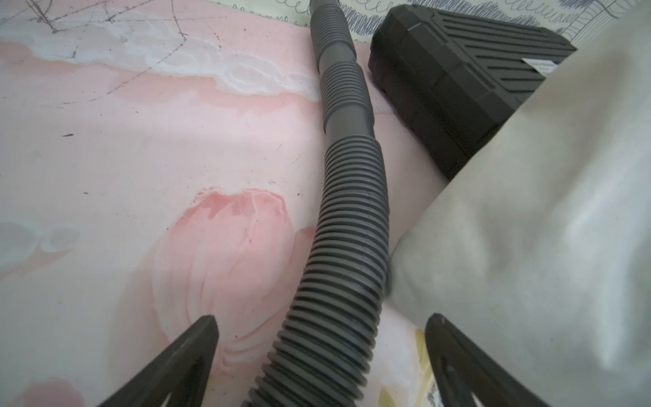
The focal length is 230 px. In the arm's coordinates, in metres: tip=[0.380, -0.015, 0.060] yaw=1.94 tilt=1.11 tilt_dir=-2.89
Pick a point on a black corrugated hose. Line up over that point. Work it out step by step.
Black corrugated hose: at (315, 369)
Spot straight below the gripper: (319, 329)
Gap right in the picture: about -0.002 m
Gap up in the picture: about -0.013 m
Picture right, in the arm's axes = (cos(yaw), sin(yaw)) = (cos(1.94), sin(1.94)) = (-0.361, 0.933)
Picture up, in the arm's axes = (-sin(yaw), cos(yaw)) = (-0.933, -0.361)
Move = gap right * picture right + gap up * picture up = -0.002 * (-0.361, 0.933) + (-0.013) * (-0.933, -0.361) = (0.013, 0.003) m
New position = tip + move = (0.380, -0.015) + (0.013, 0.003) = (0.393, -0.012) m
Distance to move = sqrt(0.013^2 + 0.003^2) = 0.013 m
Lined up before moving (within 0.02 m)? 0.013 < 0.02, so yes
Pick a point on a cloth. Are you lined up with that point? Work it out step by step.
Cloth: at (523, 255)
Spot straight below the gripper: (319, 329)
Gap right in the picture: about 0.081 m
Gap up in the picture: about 0.023 m
Picture right, in the arm's axes = (cos(yaw), sin(yaw)) = (cos(1.94), sin(1.94)) = (-0.361, 0.933)
Picture up, in the arm's axes = (-sin(yaw), cos(yaw)) = (-0.933, -0.361)
Move = gap right * picture right + gap up * picture up = 0.081 * (-0.361, 0.933) + 0.023 * (-0.933, -0.361) = (-0.051, 0.067) m
New position = tip + move = (0.380, -0.015) + (-0.051, 0.067) = (0.329, 0.052) m
Distance to move = sqrt((-0.051)^2 + 0.067^2) = 0.084 m
Lined up (within 0.02 m)? 0.084 >= 0.02, so no
